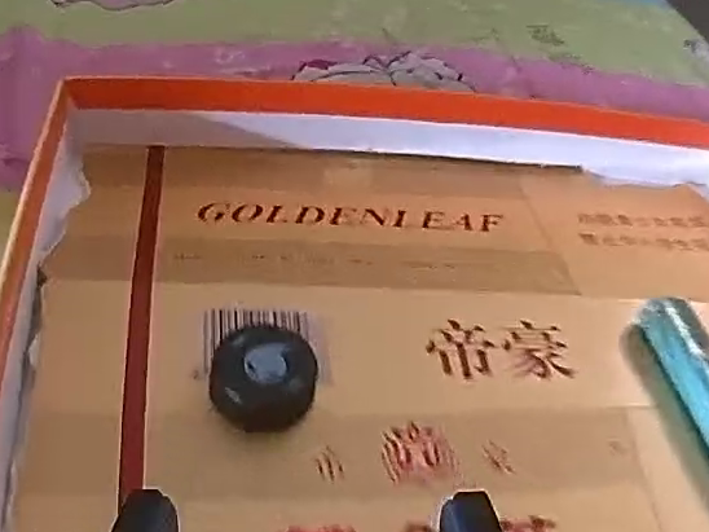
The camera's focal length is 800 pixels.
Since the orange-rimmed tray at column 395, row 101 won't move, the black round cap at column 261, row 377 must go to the right in the image to meet it.
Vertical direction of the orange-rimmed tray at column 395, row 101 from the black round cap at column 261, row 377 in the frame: up
